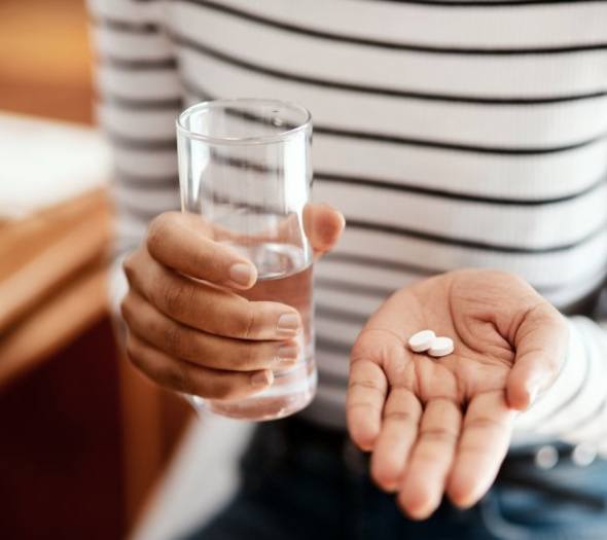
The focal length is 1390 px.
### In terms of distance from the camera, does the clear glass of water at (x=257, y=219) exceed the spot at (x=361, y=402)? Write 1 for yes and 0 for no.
1

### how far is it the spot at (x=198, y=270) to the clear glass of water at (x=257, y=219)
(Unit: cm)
About 6.1 cm.

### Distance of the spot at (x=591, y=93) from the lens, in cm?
About 69.7 cm.

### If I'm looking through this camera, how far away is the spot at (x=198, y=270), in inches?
About 23.0 in.

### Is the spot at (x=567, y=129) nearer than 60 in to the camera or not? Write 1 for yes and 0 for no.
1

